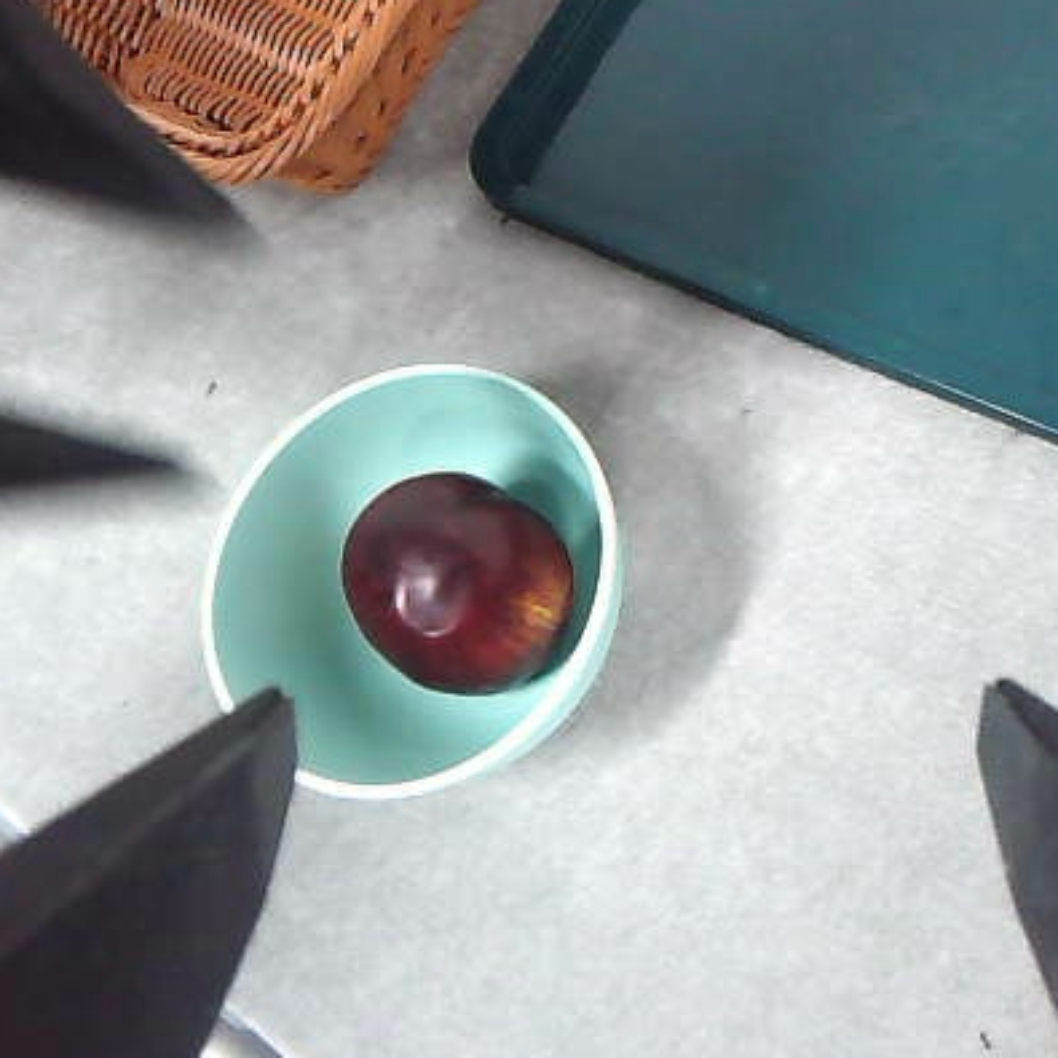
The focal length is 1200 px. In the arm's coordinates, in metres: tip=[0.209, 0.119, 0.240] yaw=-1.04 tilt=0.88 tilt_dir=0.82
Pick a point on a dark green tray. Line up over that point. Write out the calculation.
Dark green tray: pixel (949, 143)
Where the gripper would land: (910, 917)
Gap right in the image ≈ 0.035 m
Gap up in the image ≈ 0.226 m
Image right, in the arm's axes = (cos(yaw), sin(yaw)) = (cos(-1.04), sin(-1.04)) = (0.506, -0.862)
Image up, in the arm's axes = (-sin(yaw), cos(yaw)) = (0.862, 0.506)
Move = gap right × image right + gap up × image up = 0.035 × (0.506, -0.862) + 0.226 × (0.862, 0.506) = (0.213, 0.084) m
Target = tip + move = (0.209, 0.119) + (0.213, 0.084) = (0.422, 0.203) m
Length of the move = √(0.213² + 0.084²) = 0.229 m
Lined up already (within 0.02 m)? 0.229 ≥ 0.02, so no
